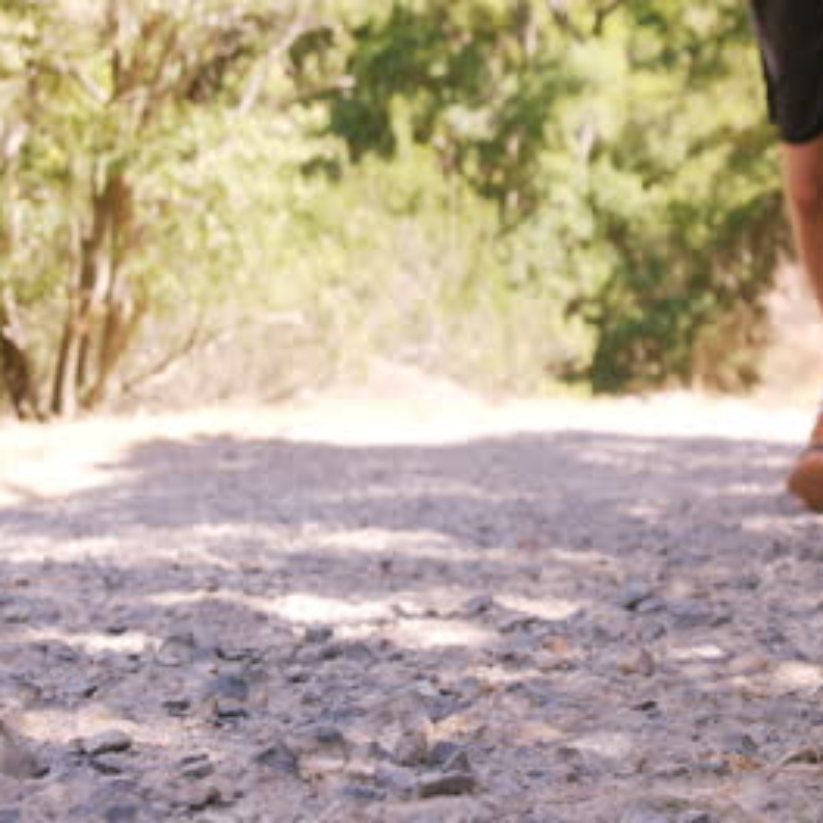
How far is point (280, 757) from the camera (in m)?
4.144
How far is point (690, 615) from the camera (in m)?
4.701
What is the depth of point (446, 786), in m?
4.070
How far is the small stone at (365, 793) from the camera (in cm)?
407.2
